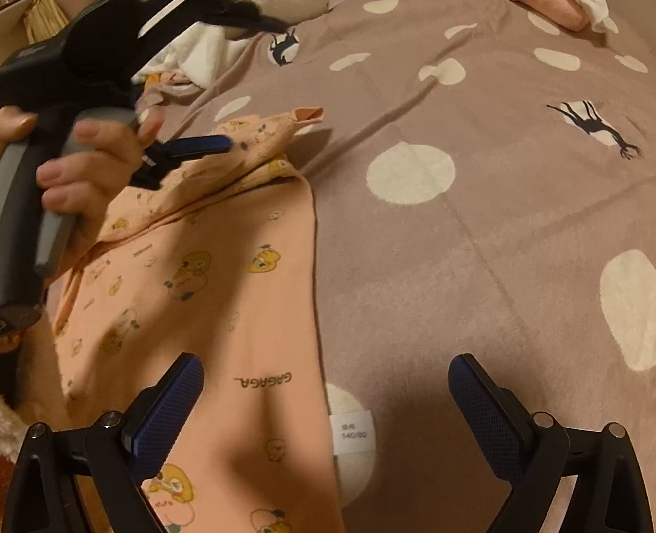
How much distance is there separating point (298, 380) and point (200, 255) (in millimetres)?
129

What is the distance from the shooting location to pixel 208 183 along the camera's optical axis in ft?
0.784

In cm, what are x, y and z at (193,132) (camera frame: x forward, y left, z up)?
(40.8, 20.9, 20.8)

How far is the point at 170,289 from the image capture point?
207 millimetres

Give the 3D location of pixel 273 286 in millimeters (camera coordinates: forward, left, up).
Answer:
(175, 31, -11)

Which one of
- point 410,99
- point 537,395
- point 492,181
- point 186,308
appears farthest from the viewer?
point 410,99

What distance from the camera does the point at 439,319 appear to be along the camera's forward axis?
137 mm

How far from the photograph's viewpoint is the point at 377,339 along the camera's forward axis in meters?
0.143

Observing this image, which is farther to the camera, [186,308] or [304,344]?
[186,308]

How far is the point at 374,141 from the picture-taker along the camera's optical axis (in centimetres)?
23.2

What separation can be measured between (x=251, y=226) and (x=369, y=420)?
0.496 feet

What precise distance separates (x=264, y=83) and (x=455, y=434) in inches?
19.58

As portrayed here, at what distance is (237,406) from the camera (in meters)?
0.141

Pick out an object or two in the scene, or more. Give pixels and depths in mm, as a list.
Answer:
- garment [230, 306]: 178 mm

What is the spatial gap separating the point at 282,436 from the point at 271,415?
0.039 feet

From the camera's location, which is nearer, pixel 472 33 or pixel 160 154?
pixel 160 154

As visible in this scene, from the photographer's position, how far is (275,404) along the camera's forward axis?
135mm

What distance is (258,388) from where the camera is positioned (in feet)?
0.468
